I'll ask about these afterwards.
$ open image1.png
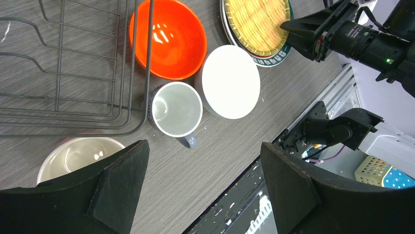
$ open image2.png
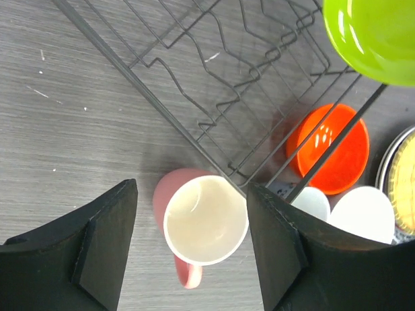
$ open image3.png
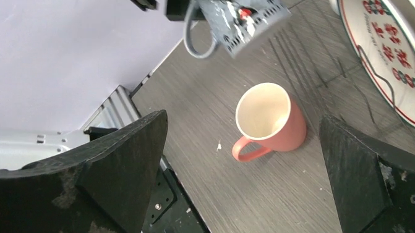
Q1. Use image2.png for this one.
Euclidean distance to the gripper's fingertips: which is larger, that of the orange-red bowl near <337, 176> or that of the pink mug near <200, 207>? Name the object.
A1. The orange-red bowl

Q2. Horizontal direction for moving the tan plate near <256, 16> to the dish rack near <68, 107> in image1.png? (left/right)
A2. Left

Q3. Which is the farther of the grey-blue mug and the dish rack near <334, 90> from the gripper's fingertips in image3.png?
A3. The dish rack

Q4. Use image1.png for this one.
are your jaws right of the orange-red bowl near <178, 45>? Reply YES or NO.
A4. YES

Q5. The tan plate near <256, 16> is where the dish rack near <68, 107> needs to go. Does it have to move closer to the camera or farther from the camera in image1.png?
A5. Farther

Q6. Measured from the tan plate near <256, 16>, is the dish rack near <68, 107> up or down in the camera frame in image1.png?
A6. Down

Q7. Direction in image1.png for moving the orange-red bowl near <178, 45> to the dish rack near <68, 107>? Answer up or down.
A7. Down

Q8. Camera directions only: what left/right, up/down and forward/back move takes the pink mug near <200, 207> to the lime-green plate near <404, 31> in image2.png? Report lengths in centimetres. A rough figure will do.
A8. Right by 17 cm, then up by 17 cm, then back by 10 cm

